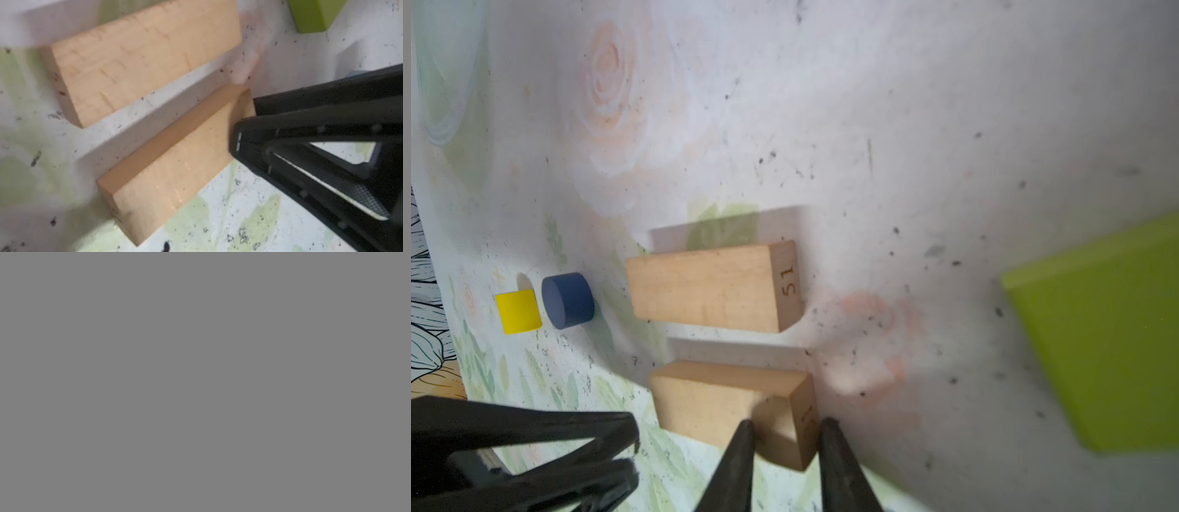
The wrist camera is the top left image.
- If I'm looking through this camera, how far away is pixel (x=27, y=84)? [centimetres] Digits only.
= 7.9
- Which object lies further away from the lens, pixel (x=187, y=195) or pixel (x=106, y=104)?
= pixel (x=187, y=195)
- Pixel (x=223, y=142) is it farther from camera than pixel (x=276, y=226)? Yes or no?
= no
- Along the viewing direction, how far away is pixel (x=145, y=226)? [centimetres] Digits only.
= 10.2
- Estimate the real-world distance between pixel (x=276, y=226) and pixel (x=187, y=195). [centimetres] Digits only.
= 10.3
- I'd like the distance from the camera to pixel (x=165, y=245). [centimetres] Digits only.
= 13.1
- Not the pixel distance, the real one: how far is pixel (x=27, y=84) from pixel (x=106, y=104)? [centimetres] Digits only.
= 2.5
